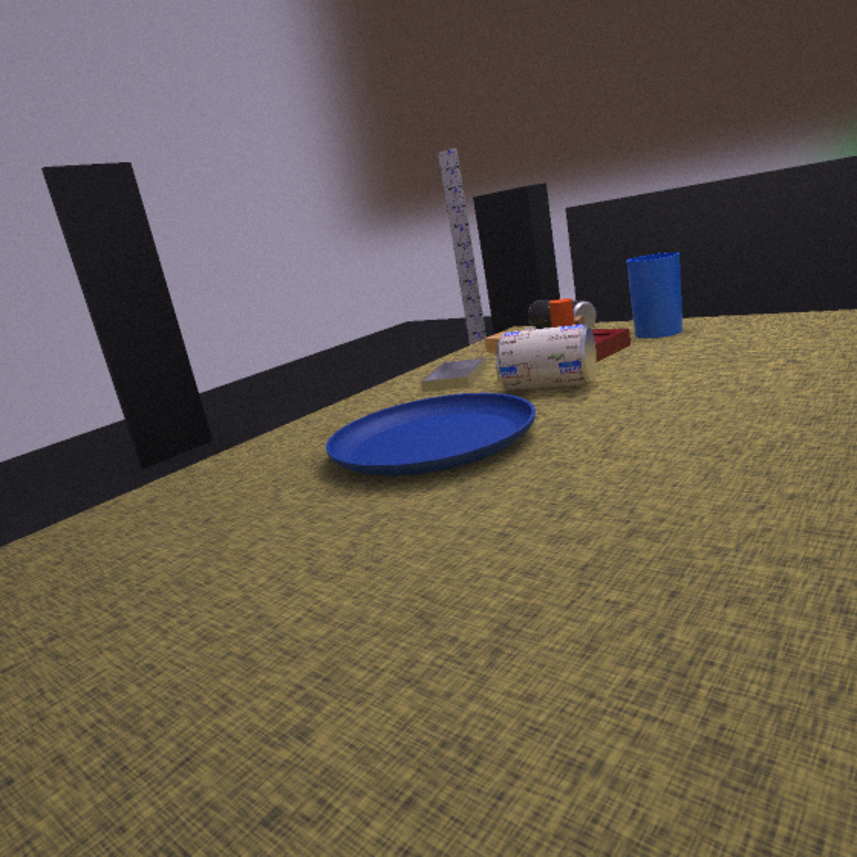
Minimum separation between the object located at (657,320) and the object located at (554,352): 19.8 cm
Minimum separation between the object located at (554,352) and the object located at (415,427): 5.3 cm
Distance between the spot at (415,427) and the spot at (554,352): 19.0 cm
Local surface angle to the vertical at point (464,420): 89 deg
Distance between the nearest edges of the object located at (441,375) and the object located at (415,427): 11.3 cm
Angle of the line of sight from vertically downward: 73 deg
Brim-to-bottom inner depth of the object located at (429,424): 1.8 cm
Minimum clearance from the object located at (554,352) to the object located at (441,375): 6.4 cm
